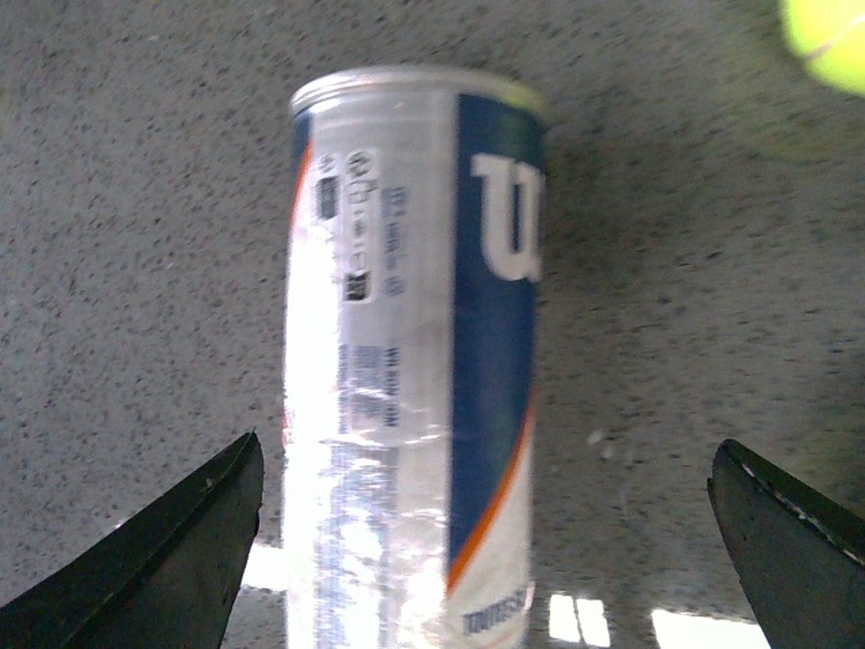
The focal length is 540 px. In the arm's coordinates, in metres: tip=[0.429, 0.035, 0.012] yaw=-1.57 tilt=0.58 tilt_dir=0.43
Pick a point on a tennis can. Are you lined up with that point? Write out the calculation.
Tennis can: pixel (419, 158)
Where the gripper would land: (503, 418)
Offset right in the image ≈ -0.020 m
Offset up in the image ≈ 0.064 m
Image right, in the arm's axes = (cos(yaw), sin(yaw)) = (cos(-1.57), sin(-1.57)) = (0.001, -1.000)
Image up, in the arm's axes = (-sin(yaw), cos(yaw)) = (1.000, 0.001)
Move = offset right * image right + offset up * image up = -0.020 * (0.001, -1.000) + 0.064 * (1.000, 0.001) = (0.064, 0.020) m
New position = tip + move = (0.429, 0.035) + (0.064, 0.020) = (0.493, 0.055) m
Distance to move = sqrt(0.064^2 + 0.020^2) = 0.067 m
Lined up (within 0.02 m)? 0.067 >= 0.02, so no
